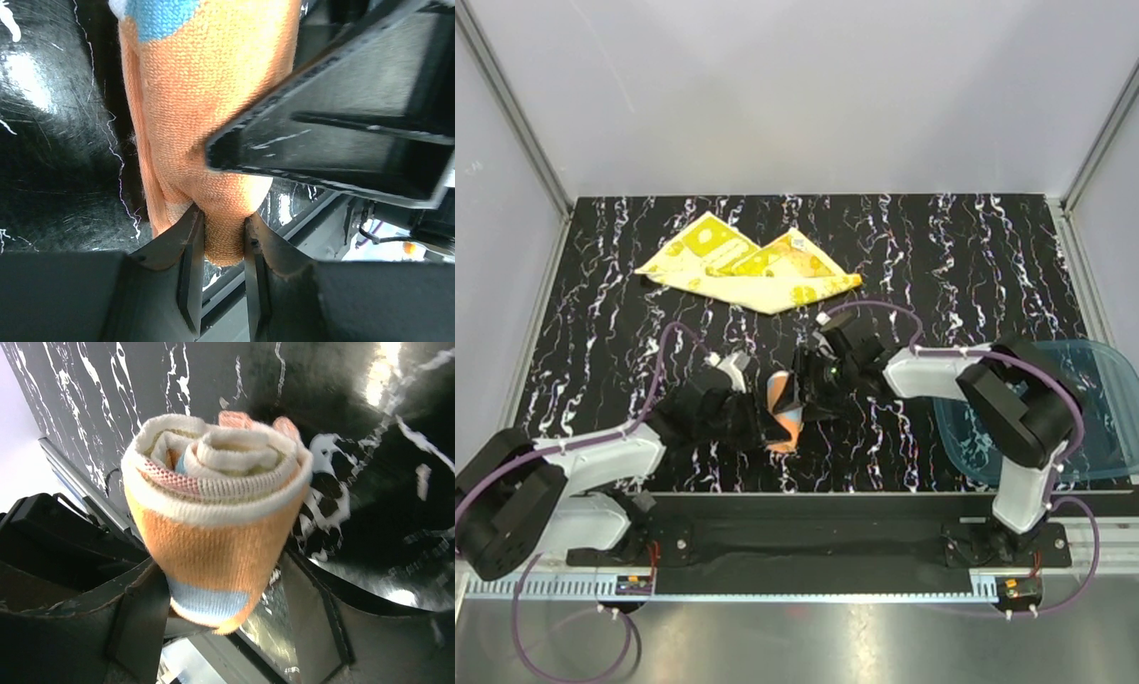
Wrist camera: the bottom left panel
Depth estimate for the rolled orange dotted cloth towel located at (213,548), please. I need it in cm. Tell me briefly.
9.2 cm.

how wide would u say the rolled orange dotted cloth towel located at (213,548) is
I need it in cm. Tell me briefly.
Looks like 6.3 cm.

